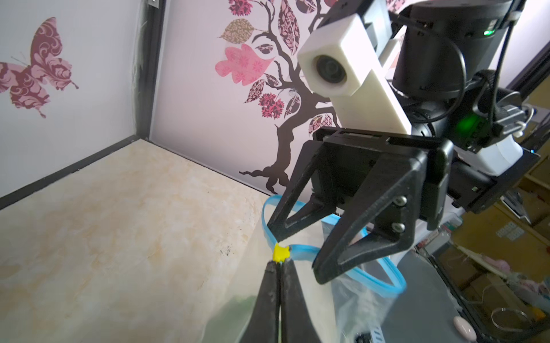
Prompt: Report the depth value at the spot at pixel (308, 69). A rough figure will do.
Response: Approx. 12cm.

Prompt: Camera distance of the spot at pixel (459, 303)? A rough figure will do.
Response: Approx. 69cm.

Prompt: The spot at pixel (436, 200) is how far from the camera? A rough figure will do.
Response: Approx. 13cm.

